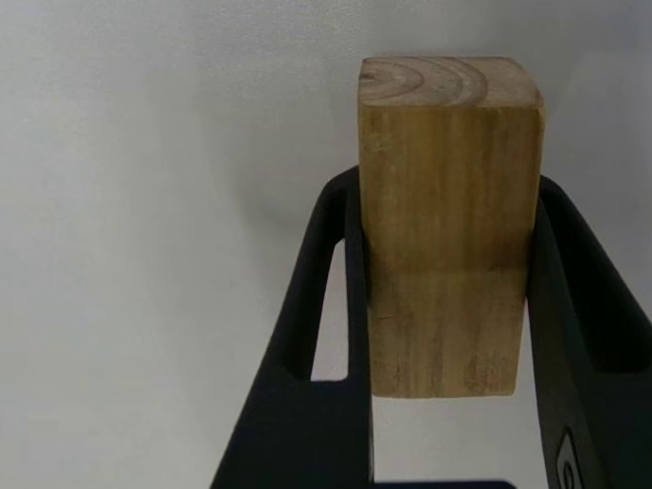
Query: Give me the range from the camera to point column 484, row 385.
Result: 4.7 inches
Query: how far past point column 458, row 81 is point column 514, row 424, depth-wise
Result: 2.5 inches
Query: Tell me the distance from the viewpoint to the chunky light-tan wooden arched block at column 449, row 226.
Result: 4.0 inches
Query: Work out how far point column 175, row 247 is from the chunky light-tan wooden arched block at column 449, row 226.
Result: 2.9 inches
